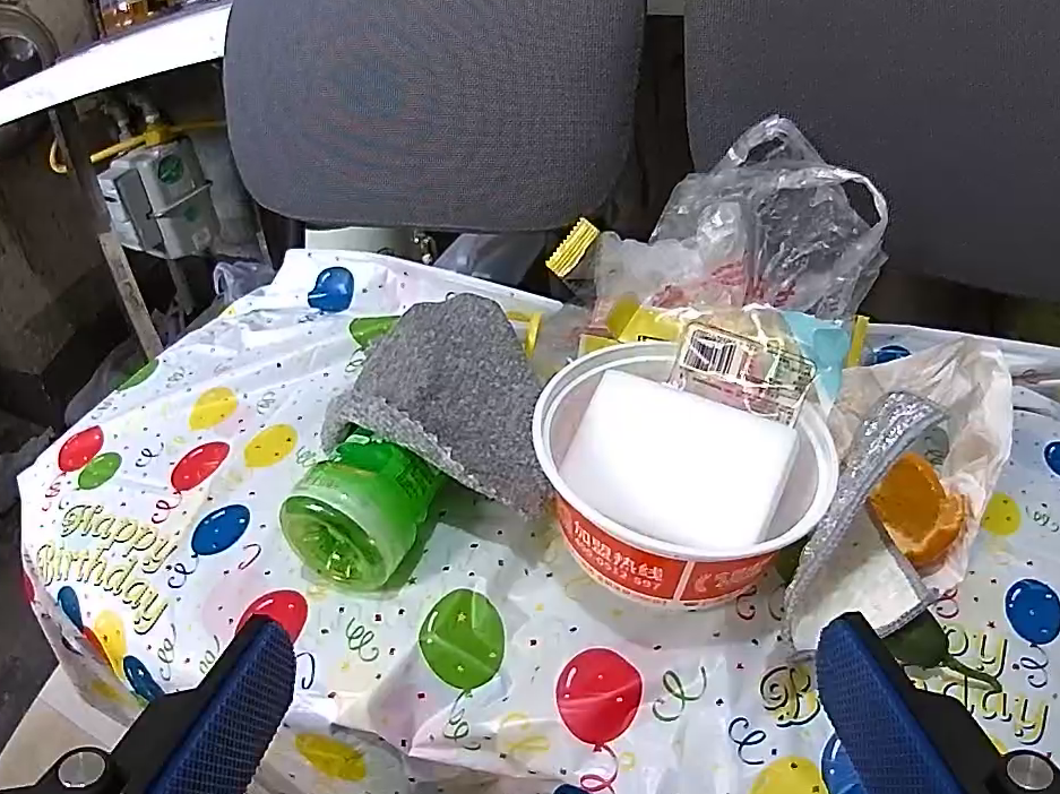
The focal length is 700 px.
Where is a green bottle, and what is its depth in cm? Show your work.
Pixel: (356, 511)
Opposite edges: (300, 478), (417, 545)
Apparent span = √((417 - 300)² + (545 - 478)²) = 135 px
Physical span ≈ 6.8 cm
Distance = focal length · physical span / apparent span = 700 · 6.8 / 135 = 35.3 cm
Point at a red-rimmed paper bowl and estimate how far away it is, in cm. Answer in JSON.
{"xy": [639, 567], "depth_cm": 29.6}
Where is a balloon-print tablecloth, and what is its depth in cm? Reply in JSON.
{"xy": [430, 680], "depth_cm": 32.5}
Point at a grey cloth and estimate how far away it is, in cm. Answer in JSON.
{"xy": [449, 386], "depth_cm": 39.1}
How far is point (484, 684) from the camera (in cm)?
32.1
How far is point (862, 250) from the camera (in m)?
0.42
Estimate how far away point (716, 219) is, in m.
0.43
